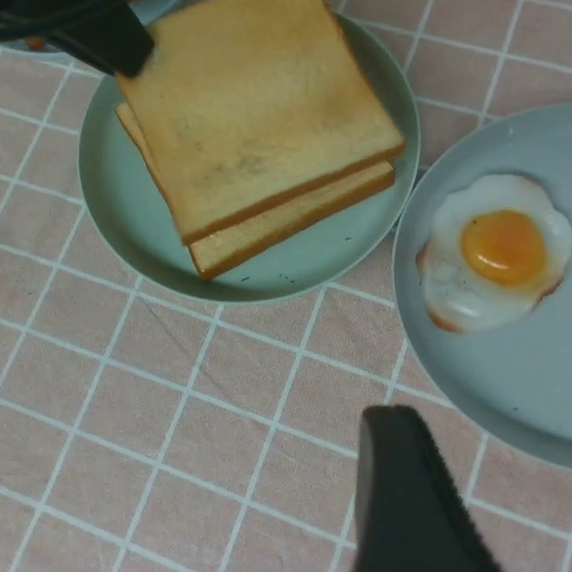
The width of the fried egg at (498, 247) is 81 mm.
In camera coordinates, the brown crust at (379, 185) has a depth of 413 mm.
